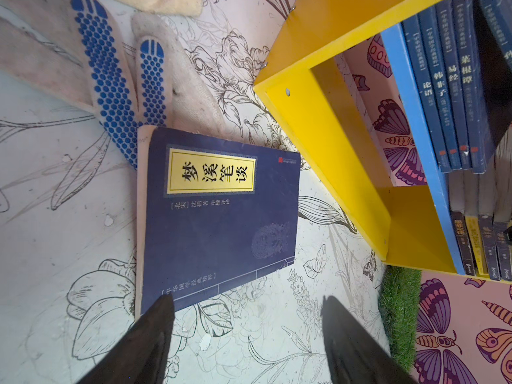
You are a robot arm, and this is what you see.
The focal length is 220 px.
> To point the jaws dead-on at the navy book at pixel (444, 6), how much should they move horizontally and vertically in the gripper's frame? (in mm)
147 mm right and 122 mm up.
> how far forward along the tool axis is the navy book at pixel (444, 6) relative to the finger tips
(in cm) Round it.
13 cm.
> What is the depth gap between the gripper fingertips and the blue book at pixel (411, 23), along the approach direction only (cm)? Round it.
13 cm.
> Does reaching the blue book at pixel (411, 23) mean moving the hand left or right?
Right.
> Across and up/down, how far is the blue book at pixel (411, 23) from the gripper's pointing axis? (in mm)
125 mm right and 113 mm up.
